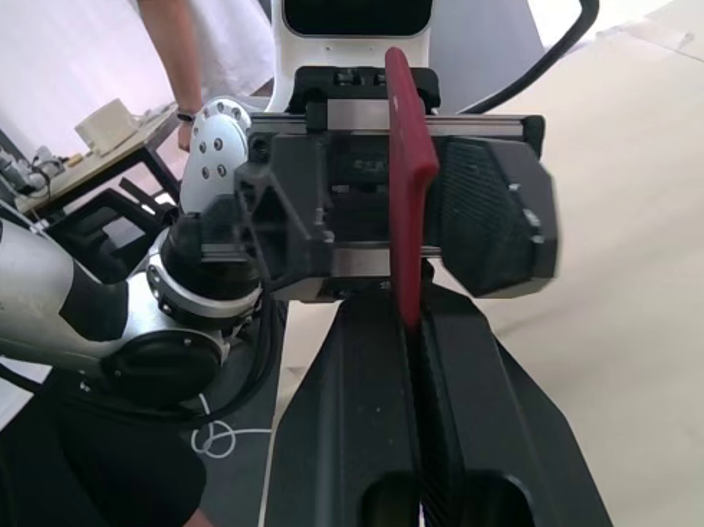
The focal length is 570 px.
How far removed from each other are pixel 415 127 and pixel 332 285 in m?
0.08

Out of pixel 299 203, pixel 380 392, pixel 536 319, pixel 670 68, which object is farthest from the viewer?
pixel 670 68

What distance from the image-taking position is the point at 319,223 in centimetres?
8.9

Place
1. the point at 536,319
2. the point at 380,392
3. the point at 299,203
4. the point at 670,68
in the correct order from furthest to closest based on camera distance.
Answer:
the point at 670,68 > the point at 536,319 > the point at 299,203 > the point at 380,392

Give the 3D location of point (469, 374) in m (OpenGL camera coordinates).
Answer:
(0.014, -0.013, -0.067)

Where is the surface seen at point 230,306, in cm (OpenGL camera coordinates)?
(-7.0, -2.5, -32.6)

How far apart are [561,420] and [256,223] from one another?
69mm

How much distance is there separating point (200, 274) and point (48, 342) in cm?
8.7

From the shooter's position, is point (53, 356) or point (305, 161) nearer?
point (305, 161)

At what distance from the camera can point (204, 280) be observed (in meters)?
0.31

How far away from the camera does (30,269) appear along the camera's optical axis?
28.5 cm

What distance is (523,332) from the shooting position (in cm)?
31.1

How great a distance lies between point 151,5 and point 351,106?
3.398ft

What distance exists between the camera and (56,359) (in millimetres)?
304

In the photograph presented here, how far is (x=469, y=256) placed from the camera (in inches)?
3.92

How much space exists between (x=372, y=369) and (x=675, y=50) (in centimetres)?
56.3

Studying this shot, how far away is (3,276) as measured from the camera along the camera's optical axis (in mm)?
275

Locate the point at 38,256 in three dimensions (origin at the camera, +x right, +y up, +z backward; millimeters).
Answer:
(-166, 4, -292)

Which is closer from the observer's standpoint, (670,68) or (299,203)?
(299,203)

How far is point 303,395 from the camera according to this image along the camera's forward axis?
0.227 ft

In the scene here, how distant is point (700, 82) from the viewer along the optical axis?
0.44 metres

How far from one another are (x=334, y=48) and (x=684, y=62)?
446mm

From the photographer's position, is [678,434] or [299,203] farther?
[678,434]
